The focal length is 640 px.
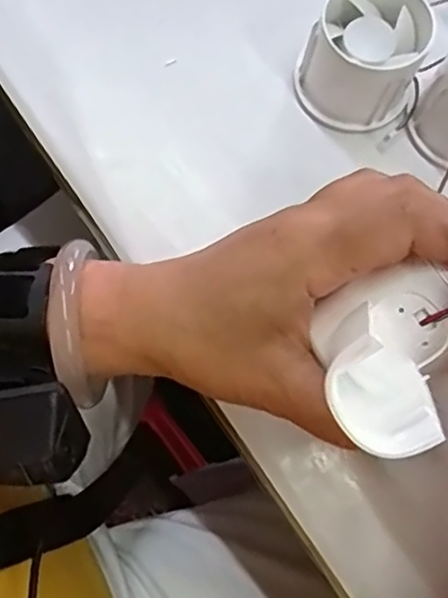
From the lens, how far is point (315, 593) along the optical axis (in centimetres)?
39.9

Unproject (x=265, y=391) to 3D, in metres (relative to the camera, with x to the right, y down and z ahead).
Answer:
(0.014, 0.032, 0.232)

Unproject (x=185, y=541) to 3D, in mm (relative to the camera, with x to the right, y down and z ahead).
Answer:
(-27, 156, 436)

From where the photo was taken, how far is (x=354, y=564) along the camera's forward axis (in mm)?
282

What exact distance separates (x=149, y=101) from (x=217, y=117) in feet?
0.120

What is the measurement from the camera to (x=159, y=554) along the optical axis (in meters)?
0.433

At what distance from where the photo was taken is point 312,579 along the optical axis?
1.324 ft

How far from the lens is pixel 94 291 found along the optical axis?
250 mm

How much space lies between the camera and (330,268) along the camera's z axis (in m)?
0.224

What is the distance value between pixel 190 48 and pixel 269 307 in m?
0.169

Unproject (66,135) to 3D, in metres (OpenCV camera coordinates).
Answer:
(-0.080, -0.084, 0.313)

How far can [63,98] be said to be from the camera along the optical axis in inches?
12.36

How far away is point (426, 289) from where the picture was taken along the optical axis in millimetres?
227

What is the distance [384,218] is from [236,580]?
0.277 meters

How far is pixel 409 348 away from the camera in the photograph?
0.230 metres
